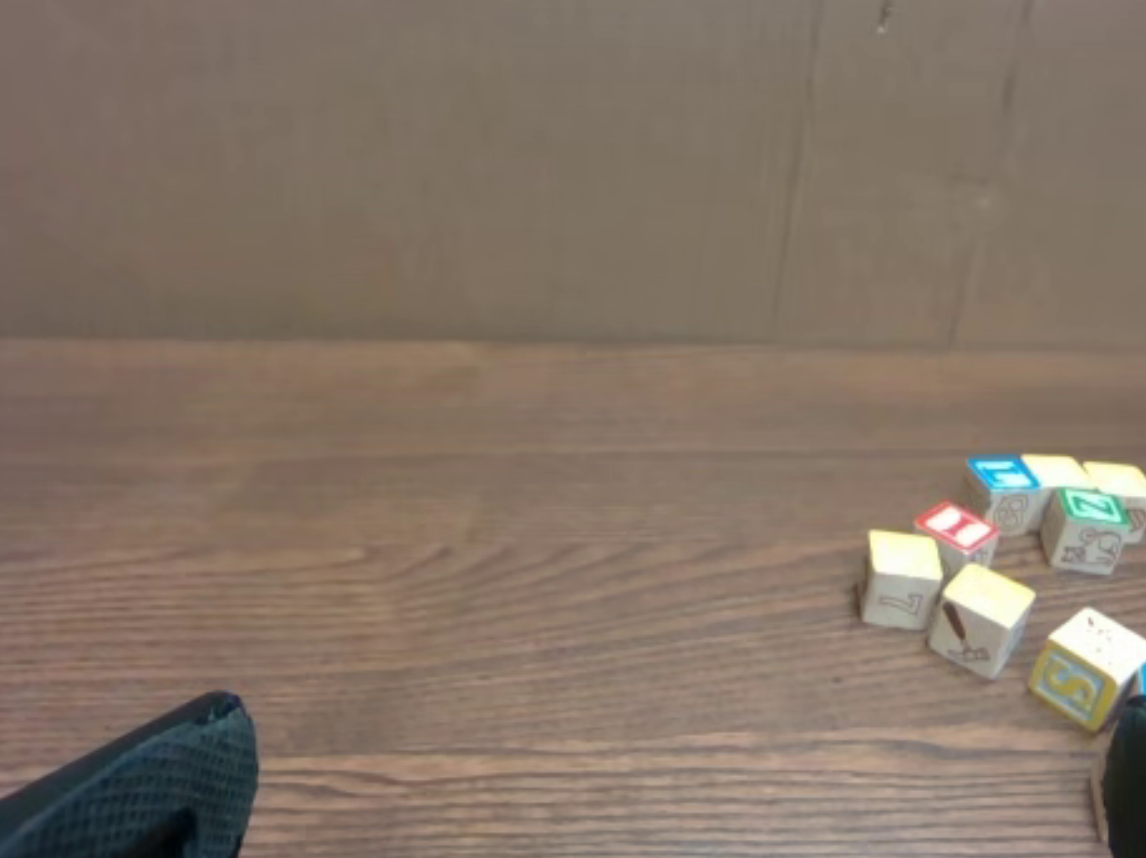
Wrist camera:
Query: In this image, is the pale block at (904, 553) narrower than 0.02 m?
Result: No.
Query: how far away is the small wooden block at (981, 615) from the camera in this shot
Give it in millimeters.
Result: Approximately 326 mm.
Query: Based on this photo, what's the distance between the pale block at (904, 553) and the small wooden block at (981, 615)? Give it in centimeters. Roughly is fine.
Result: Approximately 4 cm.
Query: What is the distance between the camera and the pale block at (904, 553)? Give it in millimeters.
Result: Approximately 358 mm.
